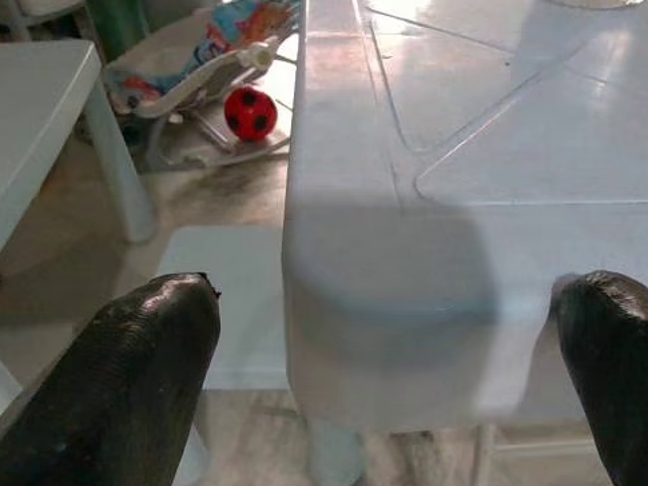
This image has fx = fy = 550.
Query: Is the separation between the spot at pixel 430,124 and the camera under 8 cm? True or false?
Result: False.
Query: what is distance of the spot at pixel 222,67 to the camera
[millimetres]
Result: 1227
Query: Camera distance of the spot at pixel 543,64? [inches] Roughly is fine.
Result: 8
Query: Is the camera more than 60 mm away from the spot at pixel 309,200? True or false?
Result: True.
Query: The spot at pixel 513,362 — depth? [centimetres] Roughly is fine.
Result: 11
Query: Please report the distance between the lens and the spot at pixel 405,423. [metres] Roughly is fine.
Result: 0.12
